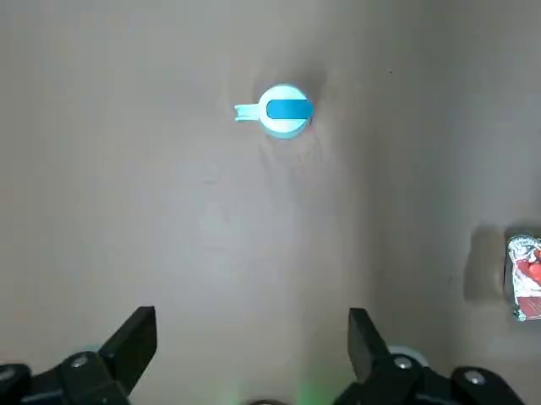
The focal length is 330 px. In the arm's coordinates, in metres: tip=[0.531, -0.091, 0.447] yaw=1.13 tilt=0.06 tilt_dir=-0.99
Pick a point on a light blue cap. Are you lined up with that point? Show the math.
Light blue cap: pixel (284, 111)
Going straight down, the gripper lands at: (279, 190)
Gap right in the picture ≈ 0.011 m
Gap up in the picture ≈ 0.119 m
Picture right, in the arm's axes = (cos(yaw), sin(yaw)) = (cos(1.13), sin(1.13)) = (0.427, 0.904)
Picture up, in the arm's axes = (-sin(yaw), cos(yaw)) = (-0.904, 0.427)
Move = gap right · picture right + gap up · picture up = 0.011 · (0.427, 0.904) + 0.119 · (-0.904, 0.427) = (-0.103, 0.061) m
Goal = tip + move = (0.531, -0.091) + (-0.103, 0.061) = (0.428, -0.030) m
Distance to move = √((-0.103)² + 0.061²) = 0.120 m
Lined up (within 0.02 m)? 0.120 ≥ 0.02, so no
